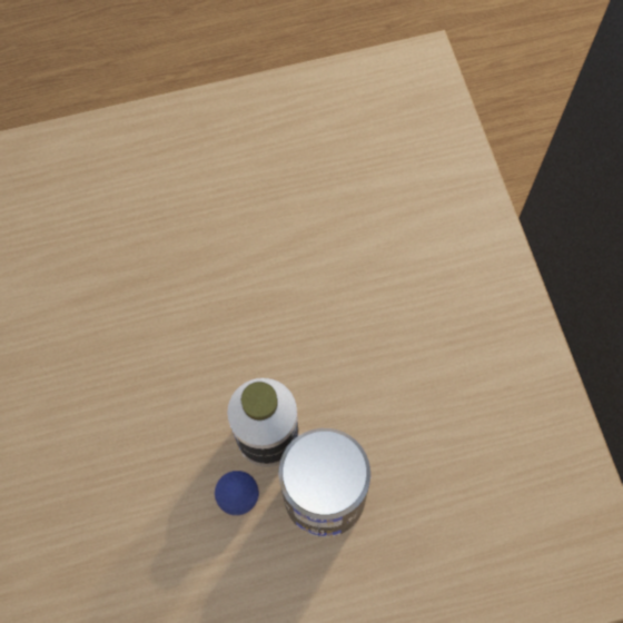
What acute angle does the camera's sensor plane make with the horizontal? 22 degrees
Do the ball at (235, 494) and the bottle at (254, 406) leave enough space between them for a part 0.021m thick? No
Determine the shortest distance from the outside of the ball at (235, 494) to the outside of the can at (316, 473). 0.022m
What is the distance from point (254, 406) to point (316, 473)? 0.073m
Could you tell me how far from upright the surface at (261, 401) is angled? 90 degrees
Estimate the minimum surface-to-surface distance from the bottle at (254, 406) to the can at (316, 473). 0.011m
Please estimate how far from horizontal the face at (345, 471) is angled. 0 degrees
